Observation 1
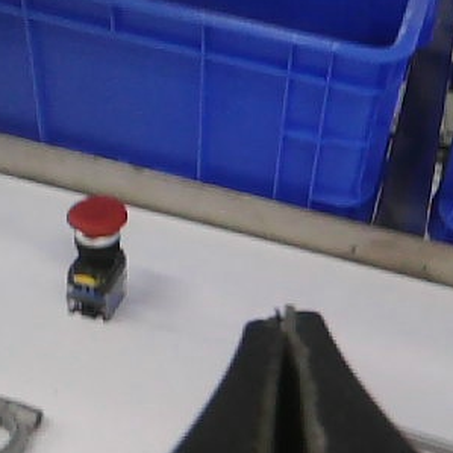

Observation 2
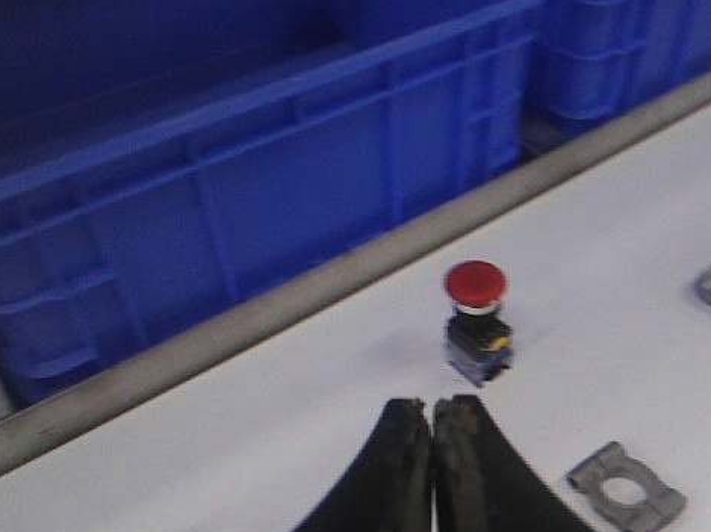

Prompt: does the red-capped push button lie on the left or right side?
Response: right

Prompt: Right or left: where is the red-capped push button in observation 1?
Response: left

